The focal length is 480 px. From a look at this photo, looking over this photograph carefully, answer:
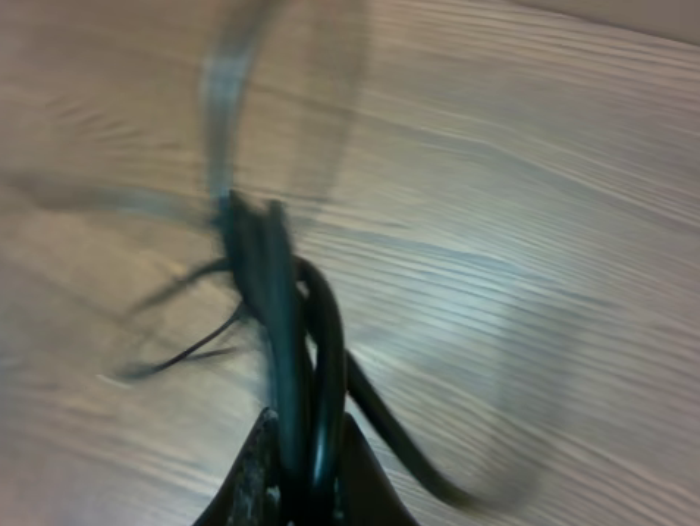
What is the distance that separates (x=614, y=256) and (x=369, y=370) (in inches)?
9.39

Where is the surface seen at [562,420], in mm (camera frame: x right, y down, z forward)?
(179, 133, 410)

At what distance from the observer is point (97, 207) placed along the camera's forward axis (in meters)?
0.51

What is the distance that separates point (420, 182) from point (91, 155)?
1.204ft

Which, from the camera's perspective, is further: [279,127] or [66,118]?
[66,118]

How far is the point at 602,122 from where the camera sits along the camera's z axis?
0.45 metres

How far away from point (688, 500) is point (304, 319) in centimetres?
44.4

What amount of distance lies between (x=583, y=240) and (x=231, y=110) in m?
0.37

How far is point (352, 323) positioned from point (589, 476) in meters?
0.23

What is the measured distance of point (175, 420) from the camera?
0.45m

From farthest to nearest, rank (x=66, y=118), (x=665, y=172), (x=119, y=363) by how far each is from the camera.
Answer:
(x=66, y=118), (x=119, y=363), (x=665, y=172)

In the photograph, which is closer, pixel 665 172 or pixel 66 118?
pixel 665 172

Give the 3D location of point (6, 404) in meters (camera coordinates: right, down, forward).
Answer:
(-0.363, 0.150, 0.480)

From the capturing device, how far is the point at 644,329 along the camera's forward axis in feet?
1.36

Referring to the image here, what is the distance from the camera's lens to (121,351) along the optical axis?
0.47 metres

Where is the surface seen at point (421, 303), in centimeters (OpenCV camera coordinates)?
(6.5, 3.7, 44.3)

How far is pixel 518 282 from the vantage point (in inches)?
17.15

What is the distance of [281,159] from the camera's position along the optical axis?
0.49 meters

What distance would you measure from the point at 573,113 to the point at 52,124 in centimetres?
56.5

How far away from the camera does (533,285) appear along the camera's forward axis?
0.43 meters

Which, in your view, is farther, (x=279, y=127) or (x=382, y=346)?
(x=279, y=127)

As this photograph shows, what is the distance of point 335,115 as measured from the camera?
19.27 inches

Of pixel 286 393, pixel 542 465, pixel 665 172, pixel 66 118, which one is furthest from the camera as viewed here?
pixel 66 118
